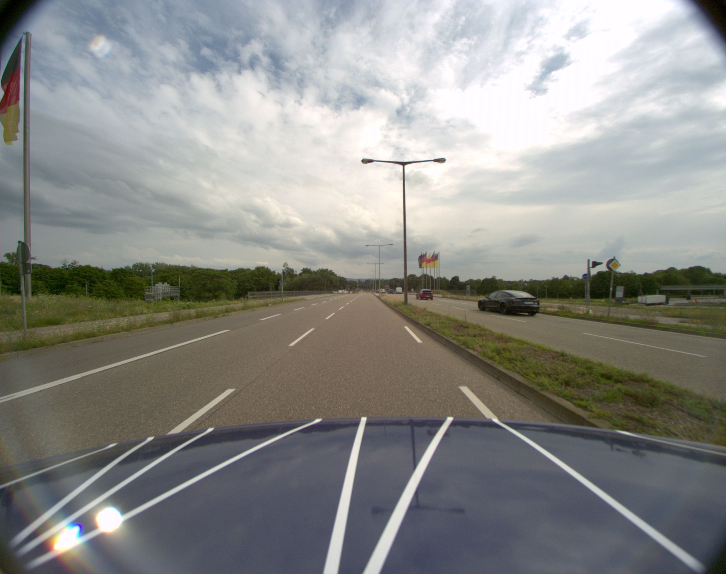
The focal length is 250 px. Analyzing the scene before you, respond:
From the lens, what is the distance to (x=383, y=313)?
15.6m

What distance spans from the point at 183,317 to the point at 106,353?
5.79m

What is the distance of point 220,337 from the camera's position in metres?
9.29

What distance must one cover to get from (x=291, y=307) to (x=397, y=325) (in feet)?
49.3

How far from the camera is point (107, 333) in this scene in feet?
30.8

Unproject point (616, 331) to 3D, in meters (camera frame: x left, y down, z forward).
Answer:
(-9.78, 1.59, 9.90)

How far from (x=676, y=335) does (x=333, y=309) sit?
679 inches

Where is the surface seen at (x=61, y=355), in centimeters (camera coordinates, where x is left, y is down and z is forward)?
(871, 189, 732)

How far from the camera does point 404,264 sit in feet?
56.3

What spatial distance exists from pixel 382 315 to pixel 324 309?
6746 millimetres

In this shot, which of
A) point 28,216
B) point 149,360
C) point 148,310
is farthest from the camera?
point 28,216

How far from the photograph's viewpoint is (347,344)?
7.64m

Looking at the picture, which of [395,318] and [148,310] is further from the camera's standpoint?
[148,310]

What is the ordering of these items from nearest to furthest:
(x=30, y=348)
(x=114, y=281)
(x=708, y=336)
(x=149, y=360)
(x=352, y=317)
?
(x=149, y=360), (x=30, y=348), (x=708, y=336), (x=352, y=317), (x=114, y=281)

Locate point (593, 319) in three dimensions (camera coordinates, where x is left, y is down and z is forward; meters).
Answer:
(-11.39, 1.48, 12.70)

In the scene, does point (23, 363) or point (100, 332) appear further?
point (100, 332)

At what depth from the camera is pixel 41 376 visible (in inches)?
215

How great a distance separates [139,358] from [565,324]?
52.4 feet

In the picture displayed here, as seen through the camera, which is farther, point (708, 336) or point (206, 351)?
point (708, 336)

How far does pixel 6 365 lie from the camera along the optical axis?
21.4 ft

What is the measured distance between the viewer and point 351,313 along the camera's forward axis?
16.2 metres

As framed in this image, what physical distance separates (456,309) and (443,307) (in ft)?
5.03

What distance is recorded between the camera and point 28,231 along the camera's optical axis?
58.8ft
